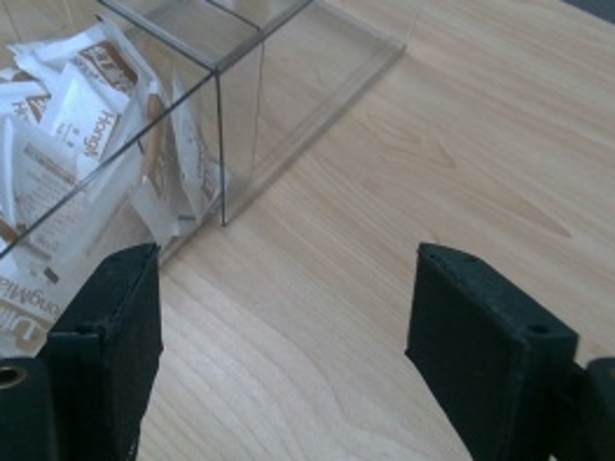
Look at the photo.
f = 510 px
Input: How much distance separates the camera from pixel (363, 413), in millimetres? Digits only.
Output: 233
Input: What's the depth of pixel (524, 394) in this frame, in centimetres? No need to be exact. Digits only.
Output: 8
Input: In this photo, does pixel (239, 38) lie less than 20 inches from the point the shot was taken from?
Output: Yes.
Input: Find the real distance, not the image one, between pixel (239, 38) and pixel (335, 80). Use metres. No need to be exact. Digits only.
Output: 0.10
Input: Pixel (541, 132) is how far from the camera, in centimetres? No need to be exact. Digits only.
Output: 33
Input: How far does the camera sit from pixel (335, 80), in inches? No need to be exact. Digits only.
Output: 12
